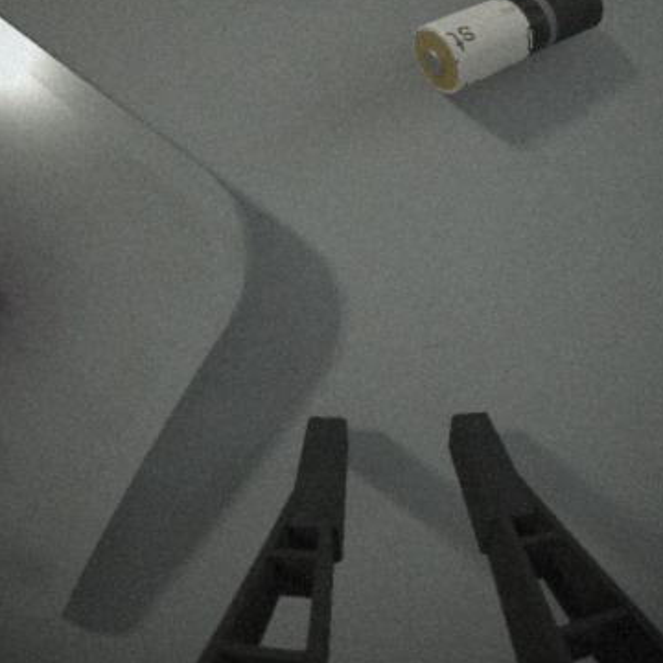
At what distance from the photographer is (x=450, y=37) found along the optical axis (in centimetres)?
7.8

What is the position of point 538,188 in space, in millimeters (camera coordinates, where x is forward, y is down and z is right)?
(109, -43, 65)

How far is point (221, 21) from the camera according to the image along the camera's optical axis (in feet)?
0.30

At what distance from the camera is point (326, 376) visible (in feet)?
0.38

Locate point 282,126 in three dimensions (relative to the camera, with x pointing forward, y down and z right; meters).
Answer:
(0.099, -0.055, -0.014)

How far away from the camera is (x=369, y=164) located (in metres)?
0.10

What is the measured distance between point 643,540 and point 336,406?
19.4cm

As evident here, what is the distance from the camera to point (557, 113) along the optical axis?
0.342ft

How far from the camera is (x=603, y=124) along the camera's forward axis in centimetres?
10.6

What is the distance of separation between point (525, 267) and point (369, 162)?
0.06 meters

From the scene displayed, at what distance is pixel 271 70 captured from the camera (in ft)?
0.31

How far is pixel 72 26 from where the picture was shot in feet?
0.28

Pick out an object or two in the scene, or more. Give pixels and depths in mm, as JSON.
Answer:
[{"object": "tray", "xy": [26, 288], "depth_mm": 98}, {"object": "battery", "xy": [505, 32], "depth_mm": 79}]
